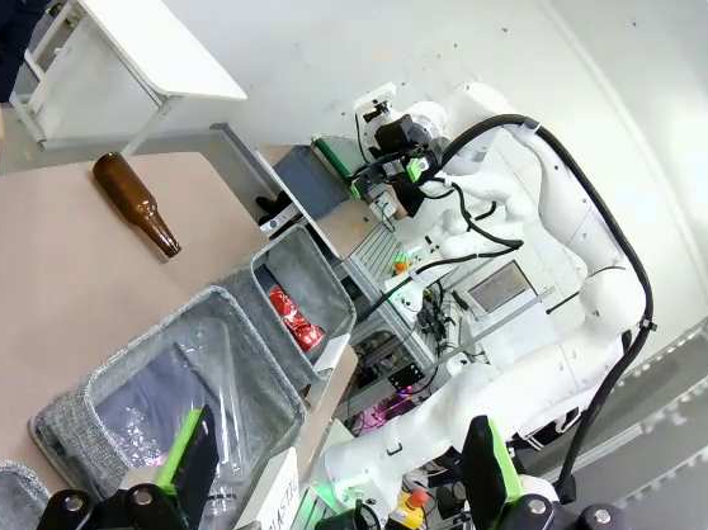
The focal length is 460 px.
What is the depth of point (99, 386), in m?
0.434
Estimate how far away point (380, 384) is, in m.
1.741
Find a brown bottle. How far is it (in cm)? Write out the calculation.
Pixel: (121, 183)
Edge pixels: (124, 216), (152, 195)
Apparent span = sqrt((152 - 124)^2 + (216 - 195)^2) = 35 px
Physical span: about 5.5 cm
Depth = focal length * physical span / apparent span = 460 * 5.5 / 35 = 72.3 cm
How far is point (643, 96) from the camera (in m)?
2.016
